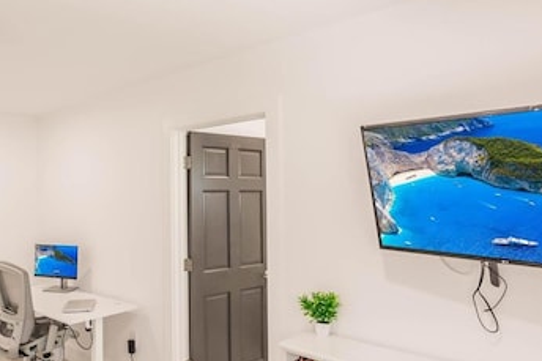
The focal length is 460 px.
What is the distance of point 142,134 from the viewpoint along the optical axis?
3.42m

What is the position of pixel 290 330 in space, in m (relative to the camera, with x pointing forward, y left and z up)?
(2.60, -0.09, -0.84)

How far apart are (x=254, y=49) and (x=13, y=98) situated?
2.31 meters

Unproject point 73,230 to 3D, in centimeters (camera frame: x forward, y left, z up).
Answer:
(411, 187, -48)

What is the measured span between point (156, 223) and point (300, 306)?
1.31 m

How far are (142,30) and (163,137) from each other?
3.27 feet

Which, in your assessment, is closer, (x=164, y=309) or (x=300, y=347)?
(x=300, y=347)

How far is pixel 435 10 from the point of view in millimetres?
2186

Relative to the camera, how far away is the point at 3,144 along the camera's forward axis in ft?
14.2

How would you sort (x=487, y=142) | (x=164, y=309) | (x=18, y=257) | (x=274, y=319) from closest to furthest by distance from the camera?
(x=487, y=142), (x=274, y=319), (x=164, y=309), (x=18, y=257)

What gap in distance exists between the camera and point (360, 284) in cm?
235

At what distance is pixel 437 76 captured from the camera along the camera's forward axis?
2173mm

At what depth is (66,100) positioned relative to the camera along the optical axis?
386 cm

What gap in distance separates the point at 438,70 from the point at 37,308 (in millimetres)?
3100

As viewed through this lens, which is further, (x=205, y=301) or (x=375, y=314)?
(x=205, y=301)

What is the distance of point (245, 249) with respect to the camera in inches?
143

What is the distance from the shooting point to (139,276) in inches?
136

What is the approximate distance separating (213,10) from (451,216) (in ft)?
4.53

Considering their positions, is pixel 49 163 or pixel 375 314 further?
pixel 49 163

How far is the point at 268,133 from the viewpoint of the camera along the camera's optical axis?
2693mm

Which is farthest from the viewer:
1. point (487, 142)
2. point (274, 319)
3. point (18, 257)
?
point (18, 257)

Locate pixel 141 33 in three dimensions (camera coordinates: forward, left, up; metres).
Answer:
(2.43, 0.71, 0.78)

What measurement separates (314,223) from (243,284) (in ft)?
4.32
